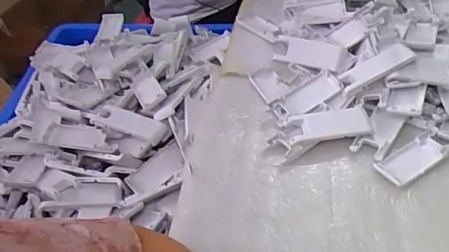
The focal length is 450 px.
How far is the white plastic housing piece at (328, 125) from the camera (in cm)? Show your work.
Endpoints: (285, 126), (367, 114)
Real span ≈ 10.0 cm
Apparent span = sqrt((367 - 285)^2 + (126 - 114)^2) = 83 px
Depth = focal length * real span / apparent span = 450 * 10.0 / 83 = 54.2 cm
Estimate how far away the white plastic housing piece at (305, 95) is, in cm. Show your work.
Endpoints: (276, 115), (336, 78)
Real span ≈ 9.2 cm
Apparent span = sqrt((336 - 276)^2 + (115 - 78)^2) = 70 px
Depth = focal length * real span / apparent span = 450 * 9.2 / 70 = 59.1 cm
